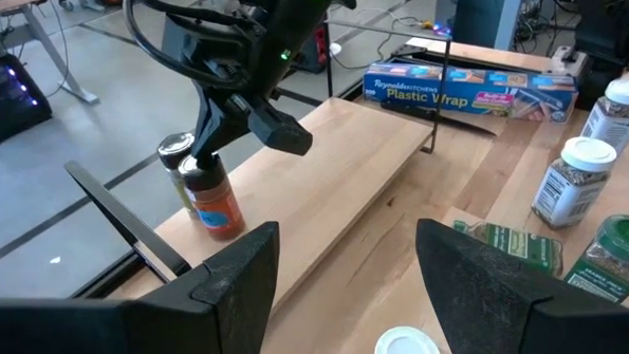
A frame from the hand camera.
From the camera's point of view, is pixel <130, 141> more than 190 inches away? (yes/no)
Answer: No.
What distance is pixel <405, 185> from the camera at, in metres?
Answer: 0.501 metres.
